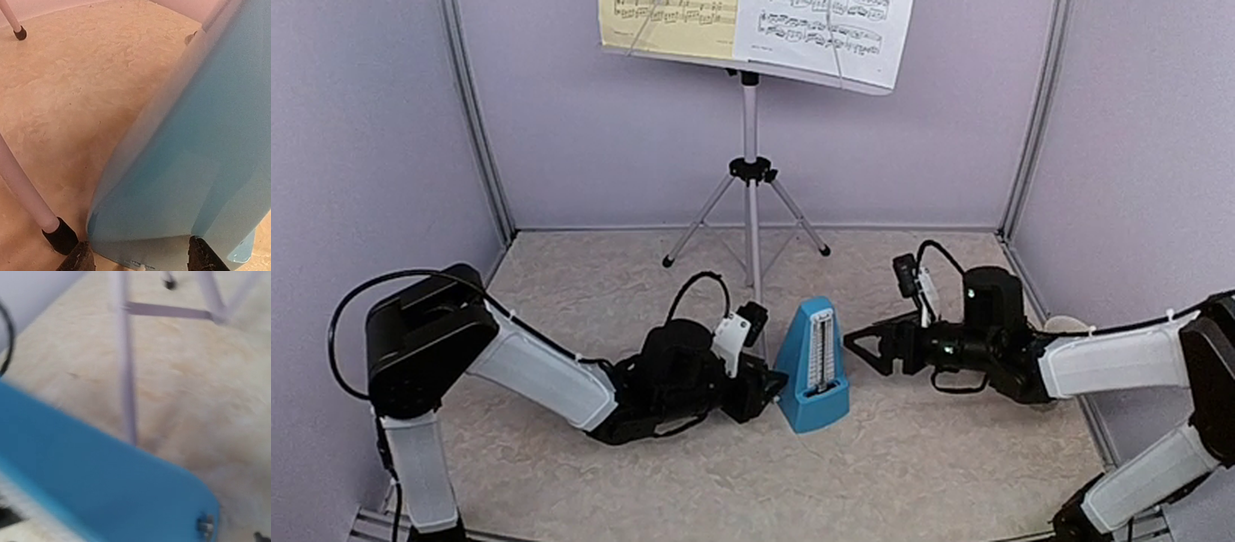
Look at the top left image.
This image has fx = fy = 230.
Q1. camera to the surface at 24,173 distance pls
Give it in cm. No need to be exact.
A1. 12 cm.

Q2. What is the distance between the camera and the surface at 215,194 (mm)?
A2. 92 mm.

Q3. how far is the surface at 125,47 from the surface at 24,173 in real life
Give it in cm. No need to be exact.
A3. 30 cm.

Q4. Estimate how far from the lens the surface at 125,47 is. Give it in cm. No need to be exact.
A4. 36 cm.

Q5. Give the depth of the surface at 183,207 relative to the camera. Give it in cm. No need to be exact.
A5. 10 cm.

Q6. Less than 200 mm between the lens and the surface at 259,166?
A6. Yep.

